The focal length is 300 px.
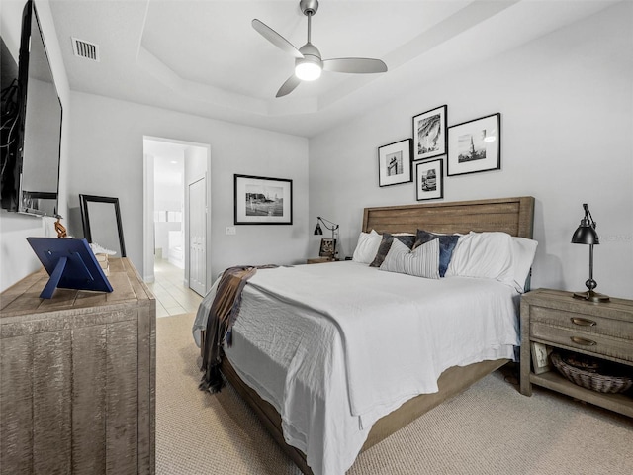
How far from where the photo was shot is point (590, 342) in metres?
1.88

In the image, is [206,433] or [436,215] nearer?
[206,433]

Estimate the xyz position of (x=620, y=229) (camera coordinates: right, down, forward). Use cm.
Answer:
(218, -6, 213)

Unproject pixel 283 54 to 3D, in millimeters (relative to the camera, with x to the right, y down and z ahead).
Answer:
(-351, -1934, 3158)

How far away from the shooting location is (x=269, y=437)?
1.71 m

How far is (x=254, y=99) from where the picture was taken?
4.25 meters

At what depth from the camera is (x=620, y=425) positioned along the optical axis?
6.02 feet

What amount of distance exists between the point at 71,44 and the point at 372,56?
9.16 ft

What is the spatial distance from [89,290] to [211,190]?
11.7 ft

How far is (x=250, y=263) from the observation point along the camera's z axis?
484 cm

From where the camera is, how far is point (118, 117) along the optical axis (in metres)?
3.78

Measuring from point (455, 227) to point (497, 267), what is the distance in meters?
0.77

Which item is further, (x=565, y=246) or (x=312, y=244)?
(x=312, y=244)

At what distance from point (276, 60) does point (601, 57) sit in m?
2.83

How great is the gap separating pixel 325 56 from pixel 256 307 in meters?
2.74

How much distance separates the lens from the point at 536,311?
6.95 ft

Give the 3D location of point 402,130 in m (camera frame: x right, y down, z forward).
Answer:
(1.06, -1.33, 3.70)

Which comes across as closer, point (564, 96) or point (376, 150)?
point (564, 96)

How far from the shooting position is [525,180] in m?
2.64

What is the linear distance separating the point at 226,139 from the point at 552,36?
13.0ft

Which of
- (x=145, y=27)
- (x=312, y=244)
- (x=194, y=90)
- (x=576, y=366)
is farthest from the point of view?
(x=312, y=244)

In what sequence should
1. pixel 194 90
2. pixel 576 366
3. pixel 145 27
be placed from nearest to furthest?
pixel 576 366, pixel 145 27, pixel 194 90

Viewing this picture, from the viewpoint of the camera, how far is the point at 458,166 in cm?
311
